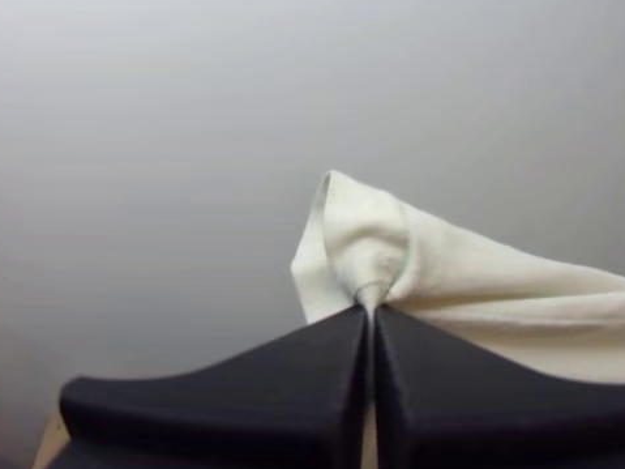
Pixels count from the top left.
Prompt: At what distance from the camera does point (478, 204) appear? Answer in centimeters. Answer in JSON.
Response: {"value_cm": 81.3}

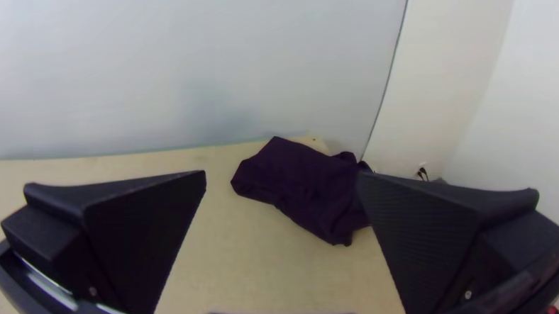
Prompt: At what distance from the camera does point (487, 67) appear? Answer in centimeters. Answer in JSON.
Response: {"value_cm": 90.0}

